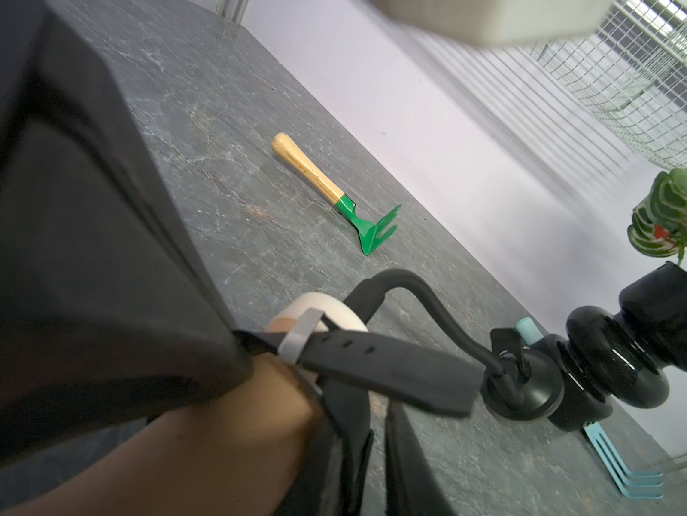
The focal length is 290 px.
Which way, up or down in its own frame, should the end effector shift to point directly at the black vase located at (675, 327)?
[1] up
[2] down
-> [2] down
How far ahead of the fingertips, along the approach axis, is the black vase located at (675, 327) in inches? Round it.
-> 6 in.
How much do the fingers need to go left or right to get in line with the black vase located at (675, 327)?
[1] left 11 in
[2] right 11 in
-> [2] right 11 in
